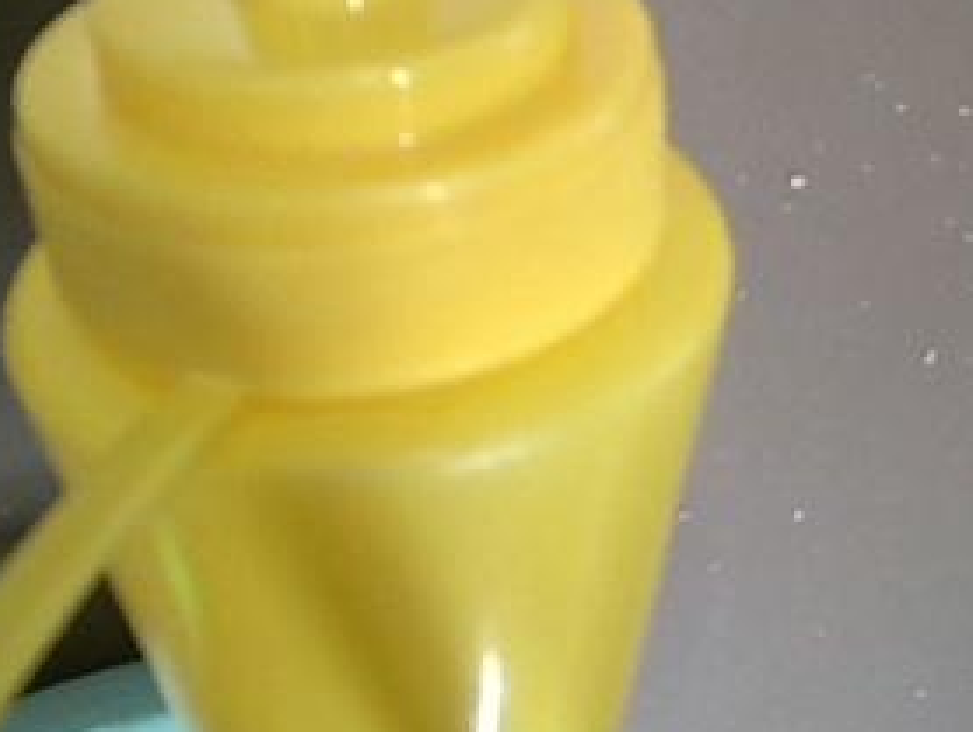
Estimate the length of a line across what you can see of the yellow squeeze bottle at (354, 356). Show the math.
Real size ≈ 4.9 cm
Endpoints: (19, 280), (691, 434)
Size in the image = sqrt((691 - 19)^2 + (434 - 280)^2) = 689 px
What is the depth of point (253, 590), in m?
0.090
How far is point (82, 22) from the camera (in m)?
0.087
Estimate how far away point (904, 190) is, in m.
0.249
